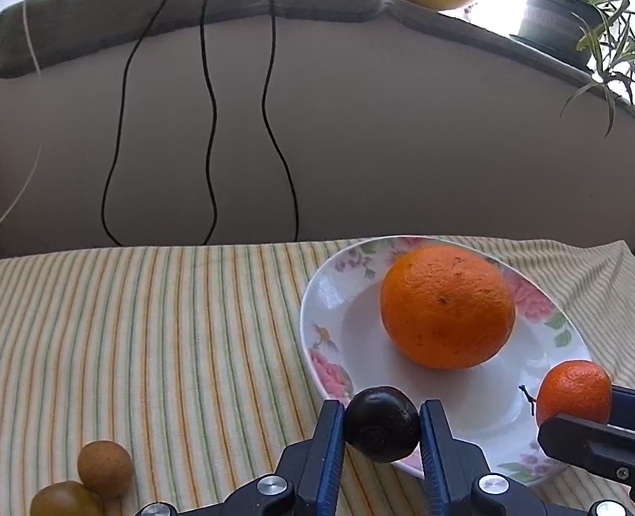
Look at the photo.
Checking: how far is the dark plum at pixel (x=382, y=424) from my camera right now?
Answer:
101 mm
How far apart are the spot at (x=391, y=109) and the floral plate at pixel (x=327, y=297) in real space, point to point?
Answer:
280 mm
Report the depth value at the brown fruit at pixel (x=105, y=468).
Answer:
124 mm
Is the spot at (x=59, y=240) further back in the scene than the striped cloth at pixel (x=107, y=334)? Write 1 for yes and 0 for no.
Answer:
1
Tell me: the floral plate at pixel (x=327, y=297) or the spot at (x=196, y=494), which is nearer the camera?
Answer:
the spot at (x=196, y=494)
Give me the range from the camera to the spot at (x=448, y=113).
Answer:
416 mm
